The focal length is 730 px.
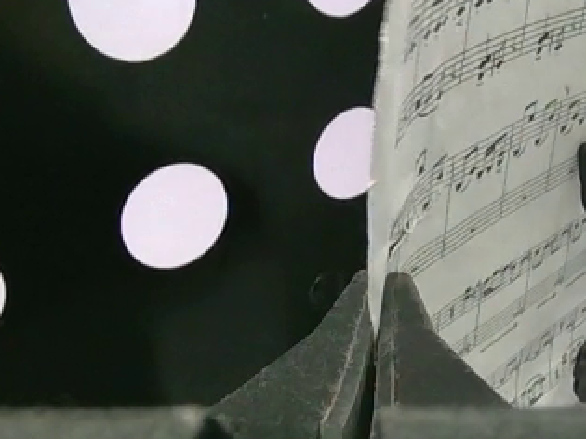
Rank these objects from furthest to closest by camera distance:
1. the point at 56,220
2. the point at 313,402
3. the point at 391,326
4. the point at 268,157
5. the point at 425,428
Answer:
the point at 268,157 > the point at 56,220 > the point at 391,326 > the point at 313,402 > the point at 425,428

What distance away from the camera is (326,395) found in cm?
8.5

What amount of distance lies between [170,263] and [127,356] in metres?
0.02

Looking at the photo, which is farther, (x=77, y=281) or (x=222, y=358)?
(x=222, y=358)

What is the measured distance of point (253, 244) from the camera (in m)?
0.16

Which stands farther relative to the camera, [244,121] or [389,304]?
[244,121]

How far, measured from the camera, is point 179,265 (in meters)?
0.15

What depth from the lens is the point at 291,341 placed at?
0.584 ft

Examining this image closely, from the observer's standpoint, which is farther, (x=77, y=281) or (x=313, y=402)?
(x=77, y=281)

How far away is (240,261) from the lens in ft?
0.53

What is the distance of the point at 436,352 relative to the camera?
98 millimetres

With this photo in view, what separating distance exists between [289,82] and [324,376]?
7.8cm

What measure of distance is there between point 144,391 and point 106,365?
0.01 metres

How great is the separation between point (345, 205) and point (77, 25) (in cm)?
7.5

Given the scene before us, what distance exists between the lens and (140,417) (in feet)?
0.12

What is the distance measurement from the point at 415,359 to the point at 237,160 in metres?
0.07

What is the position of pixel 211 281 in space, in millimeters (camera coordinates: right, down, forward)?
(-17, 13, 158)

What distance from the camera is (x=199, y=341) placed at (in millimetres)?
161

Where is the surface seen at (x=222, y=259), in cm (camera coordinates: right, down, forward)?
(-1.4, 0.8, 15.8)

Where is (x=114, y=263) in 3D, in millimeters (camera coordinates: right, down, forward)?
(-32, 8, 143)

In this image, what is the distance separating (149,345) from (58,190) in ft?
0.13

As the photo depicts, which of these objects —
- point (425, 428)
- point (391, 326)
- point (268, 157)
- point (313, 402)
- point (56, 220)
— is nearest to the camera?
point (425, 428)

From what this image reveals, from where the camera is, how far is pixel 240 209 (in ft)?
0.51
